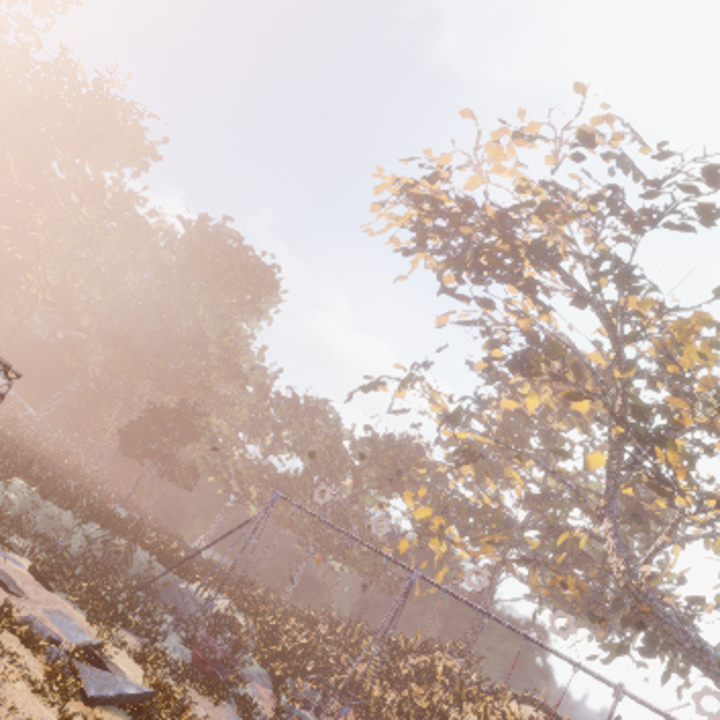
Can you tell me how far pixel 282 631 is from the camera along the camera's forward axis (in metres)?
32.2

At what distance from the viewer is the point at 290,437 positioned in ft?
234

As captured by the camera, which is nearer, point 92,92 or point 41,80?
point 41,80

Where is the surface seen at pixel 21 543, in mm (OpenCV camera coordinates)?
(-11566, 6187, 21130)

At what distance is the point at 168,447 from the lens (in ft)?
162

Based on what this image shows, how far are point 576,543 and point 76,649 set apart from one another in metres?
45.3

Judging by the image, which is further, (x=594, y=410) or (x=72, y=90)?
(x=72, y=90)

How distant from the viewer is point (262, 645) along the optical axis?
30198mm

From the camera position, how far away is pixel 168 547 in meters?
33.7

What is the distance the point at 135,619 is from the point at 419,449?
123 ft

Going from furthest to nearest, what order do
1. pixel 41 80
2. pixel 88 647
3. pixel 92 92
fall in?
pixel 92 92
pixel 41 80
pixel 88 647

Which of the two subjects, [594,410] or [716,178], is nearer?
[716,178]

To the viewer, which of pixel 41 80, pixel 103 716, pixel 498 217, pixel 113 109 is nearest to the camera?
pixel 103 716

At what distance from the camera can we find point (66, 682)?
11.6 meters

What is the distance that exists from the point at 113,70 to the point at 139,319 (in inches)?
1355

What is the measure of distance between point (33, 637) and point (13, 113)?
63.7 meters

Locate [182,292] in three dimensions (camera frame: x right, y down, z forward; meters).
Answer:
(-18.28, -6.96, 63.91)

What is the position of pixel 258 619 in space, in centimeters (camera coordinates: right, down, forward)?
(-518, 1244, 3197)

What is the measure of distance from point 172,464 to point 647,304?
32.3 meters

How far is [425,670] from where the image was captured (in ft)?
107

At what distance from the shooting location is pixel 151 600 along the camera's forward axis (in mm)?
25126

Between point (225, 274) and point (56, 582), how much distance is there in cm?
4631

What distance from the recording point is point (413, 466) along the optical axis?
5776 cm
